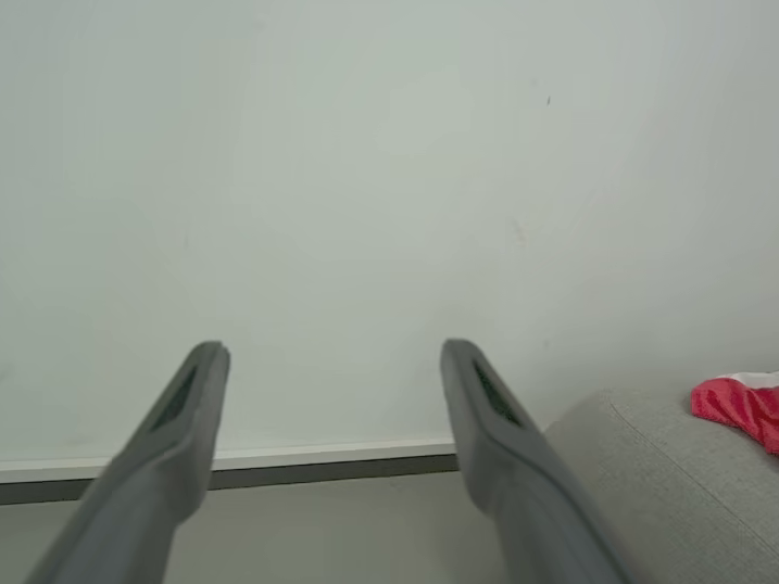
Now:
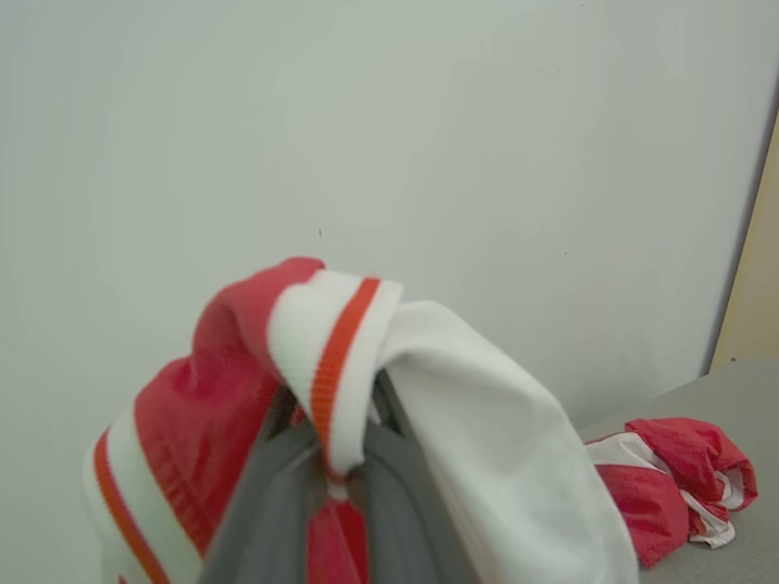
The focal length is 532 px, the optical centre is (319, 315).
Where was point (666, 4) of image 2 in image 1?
out of view
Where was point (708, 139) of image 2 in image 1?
out of view
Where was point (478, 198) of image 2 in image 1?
[725, 101]
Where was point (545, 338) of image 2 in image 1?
[750, 281]
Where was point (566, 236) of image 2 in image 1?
out of view
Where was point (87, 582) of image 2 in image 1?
[263, 375]
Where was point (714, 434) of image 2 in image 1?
out of view
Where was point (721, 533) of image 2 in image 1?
out of view
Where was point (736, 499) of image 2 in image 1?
out of view
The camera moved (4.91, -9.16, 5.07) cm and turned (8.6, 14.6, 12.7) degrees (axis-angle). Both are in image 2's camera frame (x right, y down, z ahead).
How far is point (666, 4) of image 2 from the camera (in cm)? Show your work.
In image 1: out of view, so can't triangulate
Depth ≈ 95.3 cm
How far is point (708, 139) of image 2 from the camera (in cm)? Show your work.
In image 1: out of view, so can't triangulate
Depth ≈ 119.0 cm
